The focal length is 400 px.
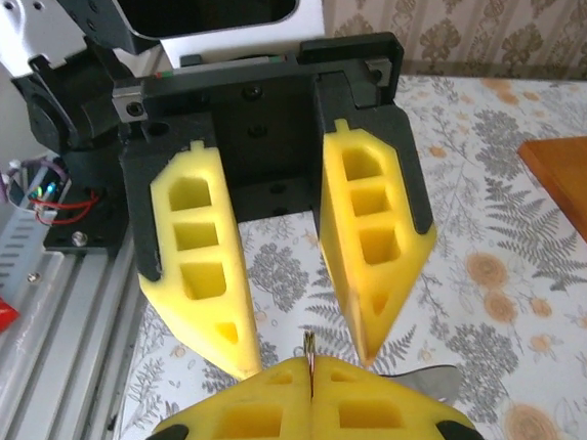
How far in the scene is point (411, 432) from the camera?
59mm

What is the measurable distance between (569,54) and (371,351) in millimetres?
798

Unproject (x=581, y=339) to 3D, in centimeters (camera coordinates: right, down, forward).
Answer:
(25.4, 10.5, 34.0)

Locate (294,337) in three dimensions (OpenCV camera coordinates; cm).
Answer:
(0.1, 9.9, 33.8)

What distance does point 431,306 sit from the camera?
359 mm

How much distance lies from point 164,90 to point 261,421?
0.095 metres

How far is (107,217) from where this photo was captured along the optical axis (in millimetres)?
404

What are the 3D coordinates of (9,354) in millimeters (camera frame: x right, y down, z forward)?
(-226, 108, 321)

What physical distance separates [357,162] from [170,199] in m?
0.055

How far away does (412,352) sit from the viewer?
1.084 feet

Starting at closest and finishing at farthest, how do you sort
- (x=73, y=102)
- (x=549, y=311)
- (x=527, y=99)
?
(x=73, y=102) → (x=549, y=311) → (x=527, y=99)

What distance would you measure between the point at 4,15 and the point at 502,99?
0.593 meters

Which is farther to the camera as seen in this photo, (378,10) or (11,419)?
(378,10)

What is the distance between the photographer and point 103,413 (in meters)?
0.304

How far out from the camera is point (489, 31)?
64.4 cm

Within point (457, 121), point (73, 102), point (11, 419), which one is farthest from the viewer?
point (457, 121)

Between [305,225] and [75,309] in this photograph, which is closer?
[75,309]

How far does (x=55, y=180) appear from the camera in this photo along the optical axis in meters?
0.447

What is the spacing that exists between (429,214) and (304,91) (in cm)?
5.5

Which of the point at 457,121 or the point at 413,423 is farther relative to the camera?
the point at 457,121

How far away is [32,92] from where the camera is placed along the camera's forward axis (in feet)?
1.081

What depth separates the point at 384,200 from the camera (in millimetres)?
115

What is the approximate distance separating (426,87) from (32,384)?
0.591m
